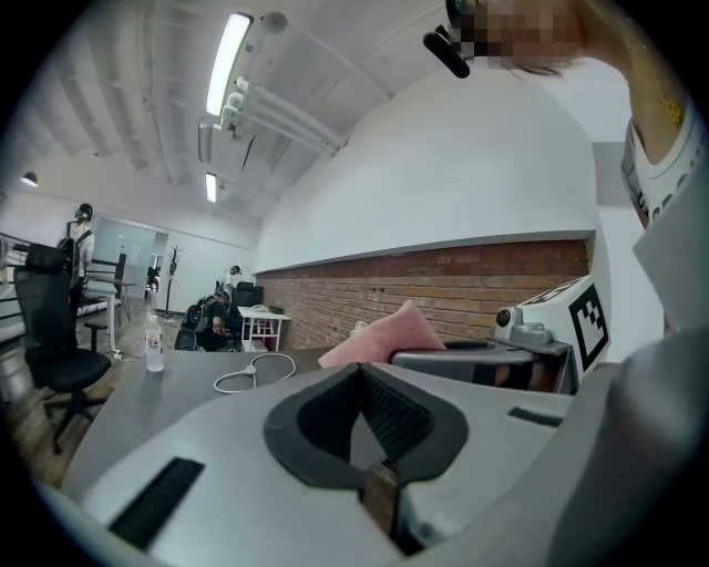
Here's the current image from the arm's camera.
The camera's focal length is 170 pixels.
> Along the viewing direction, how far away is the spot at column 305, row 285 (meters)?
2.00
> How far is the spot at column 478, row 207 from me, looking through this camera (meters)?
0.62
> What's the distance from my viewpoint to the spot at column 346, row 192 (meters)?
1.42
